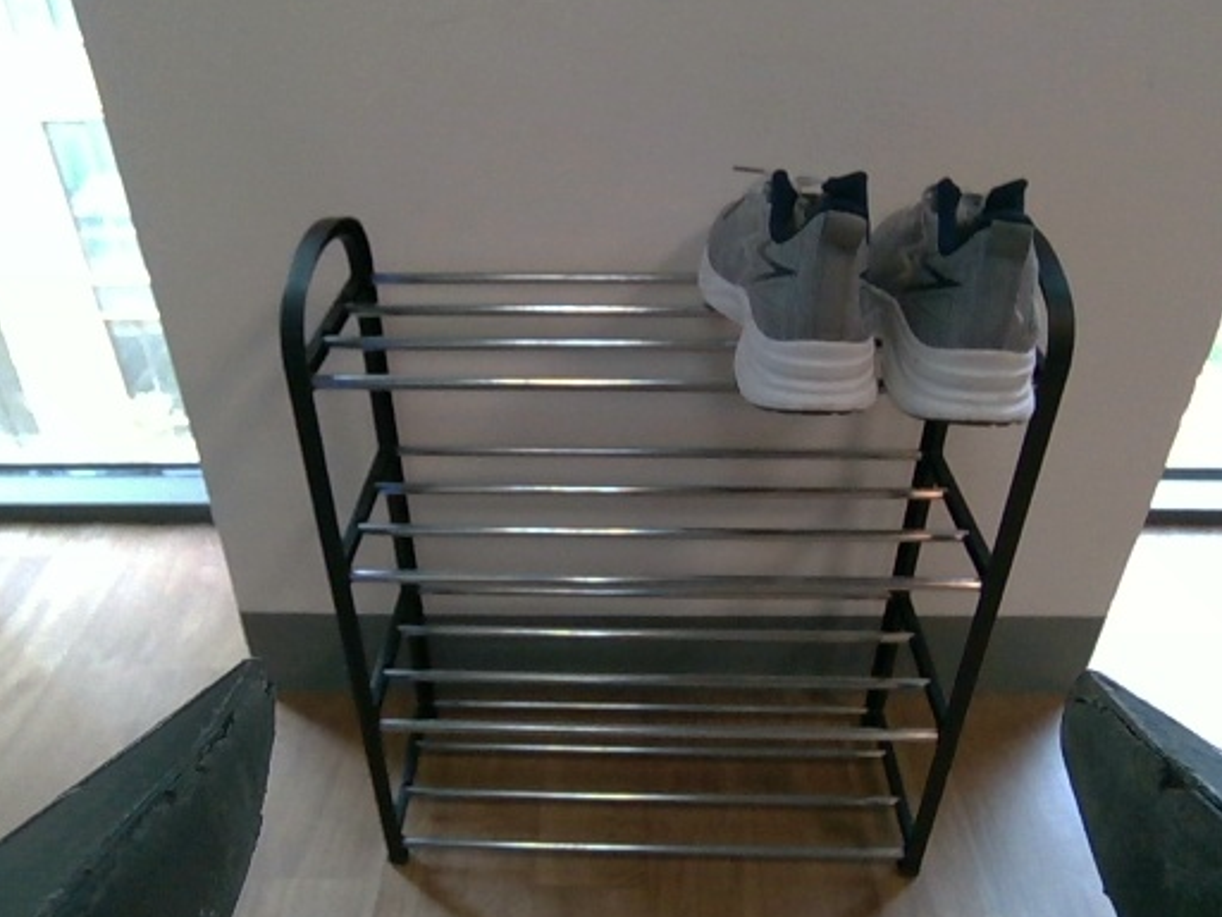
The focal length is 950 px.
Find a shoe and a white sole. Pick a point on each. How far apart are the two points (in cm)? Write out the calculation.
Shoe: at (786, 256), depth ≈ 52.6 cm
White sole: at (826, 376), depth ≈ 53.3 cm
Offset across the image ≈ 7.0 cm
Depth offset = 53.3 − 52.6 = 0.7 cm
Straight-line distance = √(offset across the image² + depth offset²) = √(7.0² + 0.7²) = 7.0 cm
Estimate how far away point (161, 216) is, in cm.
66.9
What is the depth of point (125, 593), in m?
1.304
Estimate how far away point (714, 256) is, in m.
0.625
